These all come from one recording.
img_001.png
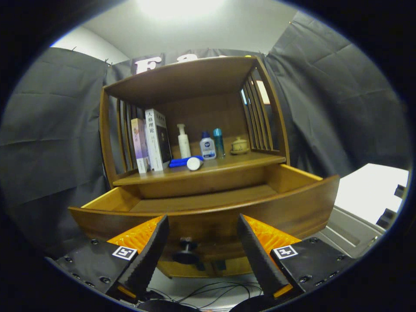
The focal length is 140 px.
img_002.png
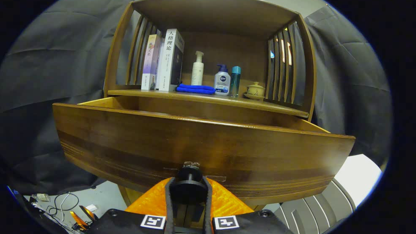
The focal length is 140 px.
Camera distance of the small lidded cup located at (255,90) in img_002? 53.4 centimetres.
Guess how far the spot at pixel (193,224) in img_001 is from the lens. 15.0 centimetres.
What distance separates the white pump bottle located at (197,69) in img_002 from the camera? 52.2 centimetres.
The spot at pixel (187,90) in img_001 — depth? 58.4 centimetres.
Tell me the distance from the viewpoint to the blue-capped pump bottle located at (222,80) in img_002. 51.8 centimetres.
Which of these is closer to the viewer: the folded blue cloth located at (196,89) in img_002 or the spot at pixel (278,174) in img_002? The spot at pixel (278,174) in img_002.
